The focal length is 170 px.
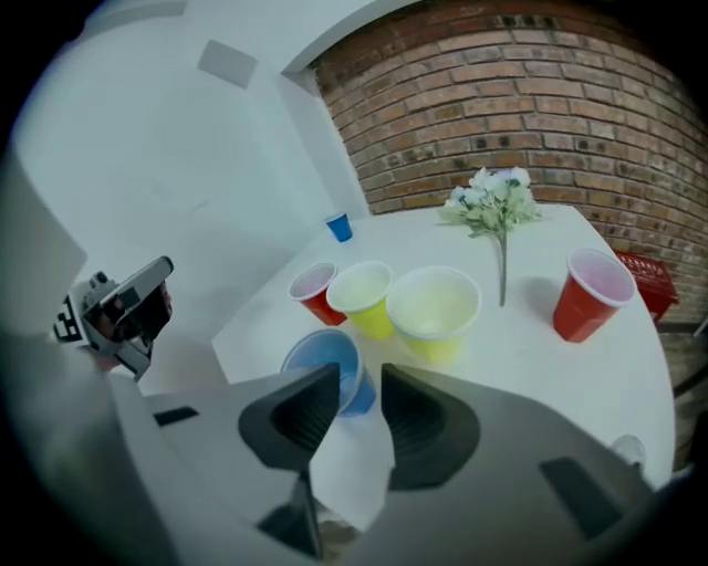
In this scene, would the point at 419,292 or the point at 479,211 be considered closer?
the point at 419,292

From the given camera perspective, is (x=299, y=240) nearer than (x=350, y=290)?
No

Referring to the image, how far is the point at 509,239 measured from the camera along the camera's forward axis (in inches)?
9.34

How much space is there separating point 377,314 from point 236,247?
553mm

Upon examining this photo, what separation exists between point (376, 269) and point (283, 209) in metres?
0.593

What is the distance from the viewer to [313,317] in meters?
0.276

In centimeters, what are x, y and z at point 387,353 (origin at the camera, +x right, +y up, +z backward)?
(2.9, -8.2, -18.1)

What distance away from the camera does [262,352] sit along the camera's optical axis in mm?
254

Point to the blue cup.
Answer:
(344, 352)

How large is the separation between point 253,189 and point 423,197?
2.124ft

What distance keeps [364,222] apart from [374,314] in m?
0.453

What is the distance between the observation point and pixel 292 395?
0.060 meters

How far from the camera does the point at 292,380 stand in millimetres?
74

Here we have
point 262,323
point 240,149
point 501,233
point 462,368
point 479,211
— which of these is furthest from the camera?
point 240,149

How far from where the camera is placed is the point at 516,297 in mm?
162

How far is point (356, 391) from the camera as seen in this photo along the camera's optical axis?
0.319ft

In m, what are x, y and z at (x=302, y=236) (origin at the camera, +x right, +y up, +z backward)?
(-0.253, 0.195, -0.677)

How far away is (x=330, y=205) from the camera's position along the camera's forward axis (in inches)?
24.28
